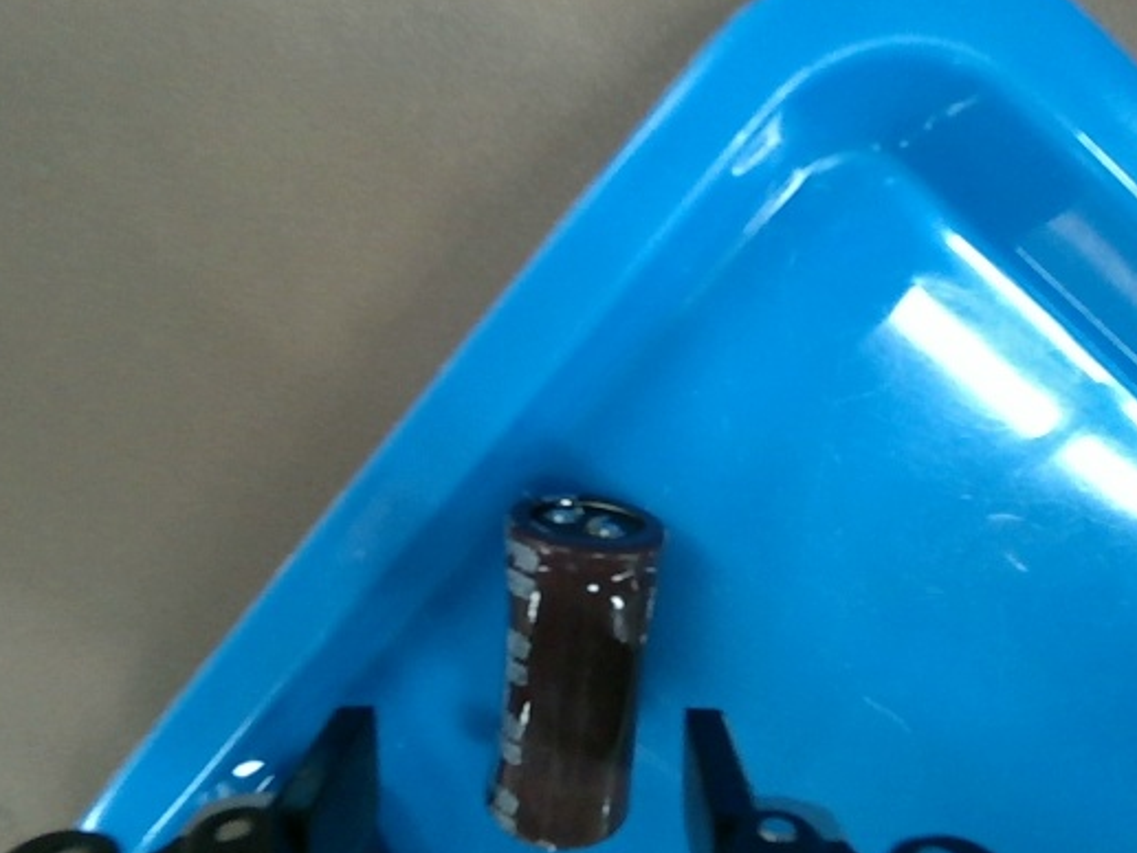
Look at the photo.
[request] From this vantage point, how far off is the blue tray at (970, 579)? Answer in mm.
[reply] Maybe 166mm.
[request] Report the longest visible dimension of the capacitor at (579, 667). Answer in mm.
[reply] I make the capacitor at (579, 667) about 64mm.
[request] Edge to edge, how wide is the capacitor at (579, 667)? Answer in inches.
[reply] 0.9in
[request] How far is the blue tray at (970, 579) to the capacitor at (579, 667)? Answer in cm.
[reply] Around 8.0cm.
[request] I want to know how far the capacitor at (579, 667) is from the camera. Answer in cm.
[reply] About 14.5cm from the camera.
